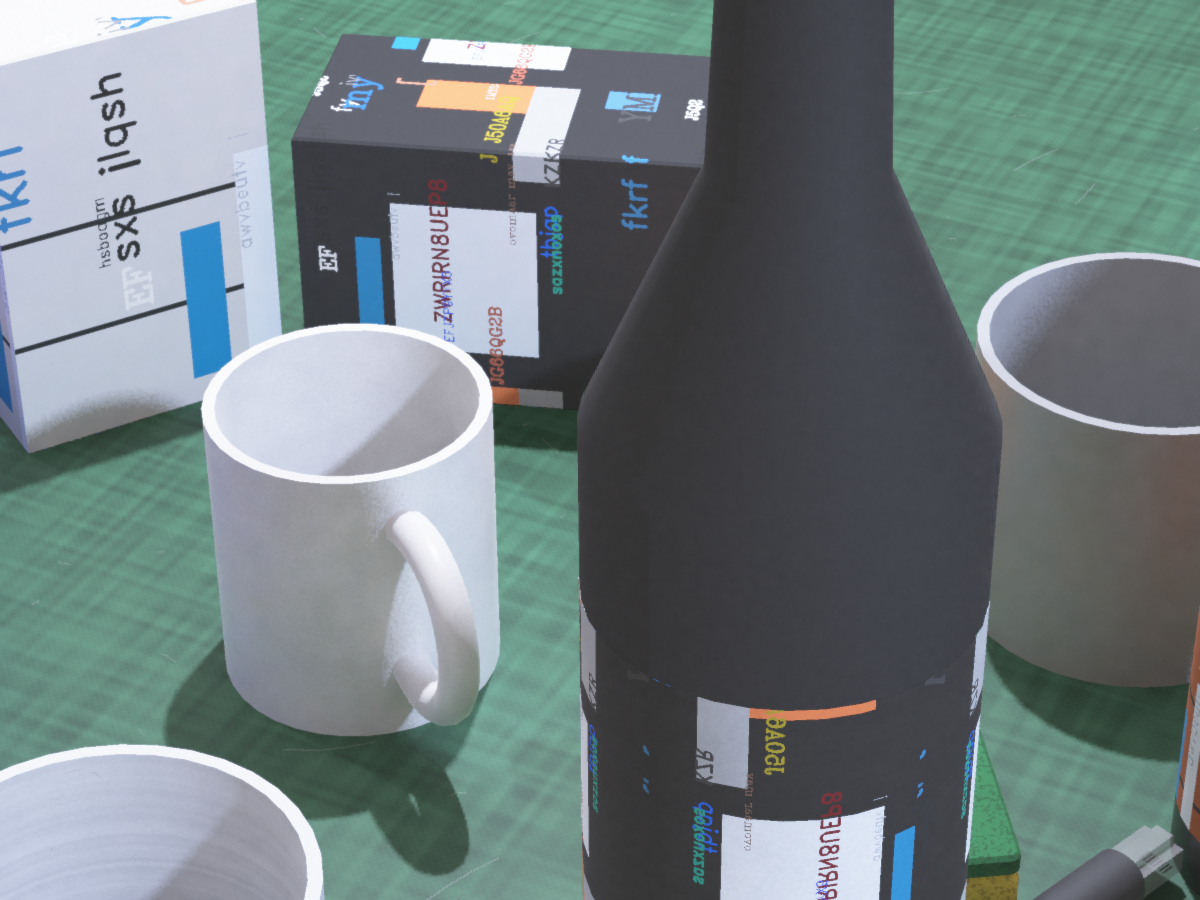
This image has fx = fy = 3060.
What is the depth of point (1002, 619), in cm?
78.9
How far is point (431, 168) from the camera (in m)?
0.846
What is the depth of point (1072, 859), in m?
0.725
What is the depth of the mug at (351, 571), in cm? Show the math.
Actual size ~ 10.4 cm
Edge pixels: (344, 324), (357, 735)
Apparent size = sqrt((357 - 344)**2 + (735 - 324)**2) = 411 px
Distance = focal length * actual size / apparent size = 3060 * 10.4 / 411 = 77.4 cm
